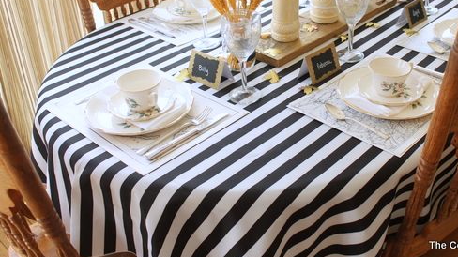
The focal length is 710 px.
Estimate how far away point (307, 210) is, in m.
1.36
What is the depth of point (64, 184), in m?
1.50
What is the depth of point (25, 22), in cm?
238.0
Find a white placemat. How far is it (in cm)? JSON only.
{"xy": [136, 143], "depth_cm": 147.1}
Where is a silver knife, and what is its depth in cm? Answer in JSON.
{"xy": [183, 138], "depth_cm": 147.4}
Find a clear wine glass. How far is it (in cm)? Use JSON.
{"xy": [242, 48], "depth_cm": 154.9}
